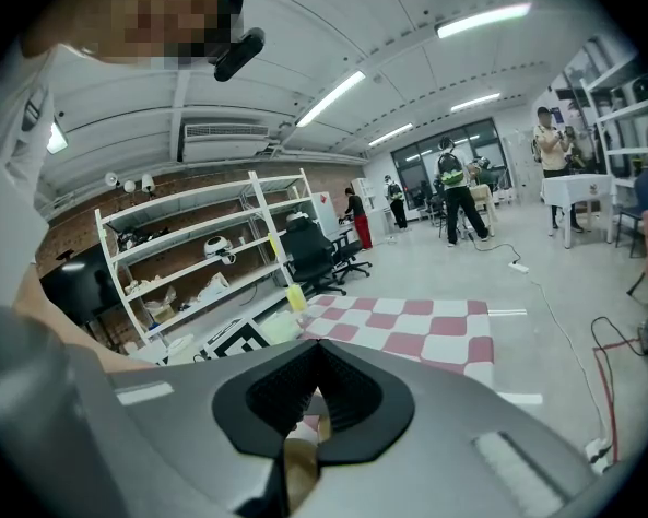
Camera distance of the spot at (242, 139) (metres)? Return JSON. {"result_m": 1.99}
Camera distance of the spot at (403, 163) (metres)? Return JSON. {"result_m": 4.57}
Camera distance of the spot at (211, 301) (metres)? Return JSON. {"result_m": 1.63}
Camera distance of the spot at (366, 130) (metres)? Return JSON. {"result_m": 3.32}
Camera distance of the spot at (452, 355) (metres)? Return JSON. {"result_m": 0.24}
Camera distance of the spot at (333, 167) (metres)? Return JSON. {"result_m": 4.33}
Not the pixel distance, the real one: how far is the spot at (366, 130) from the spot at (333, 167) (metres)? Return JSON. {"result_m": 1.35}
